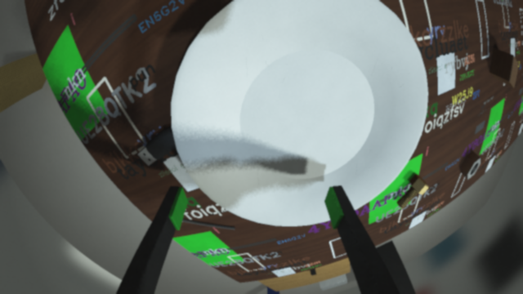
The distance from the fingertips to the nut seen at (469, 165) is 28cm.
